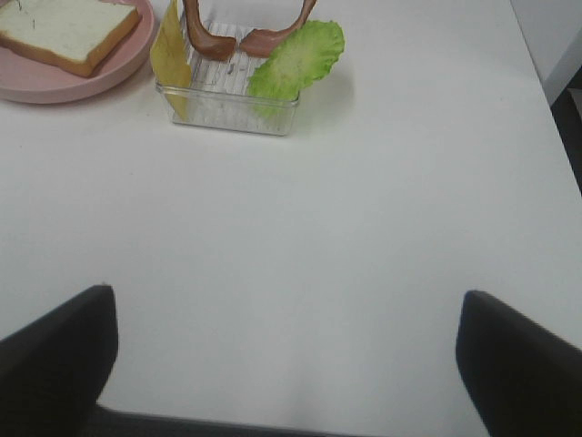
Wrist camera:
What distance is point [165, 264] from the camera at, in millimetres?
362 millimetres
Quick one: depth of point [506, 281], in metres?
0.38 metres
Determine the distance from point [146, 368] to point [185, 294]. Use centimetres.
6 centimetres
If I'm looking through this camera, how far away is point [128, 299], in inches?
14 inches
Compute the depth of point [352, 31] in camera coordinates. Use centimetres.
56 centimetres
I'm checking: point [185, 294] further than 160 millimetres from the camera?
Yes
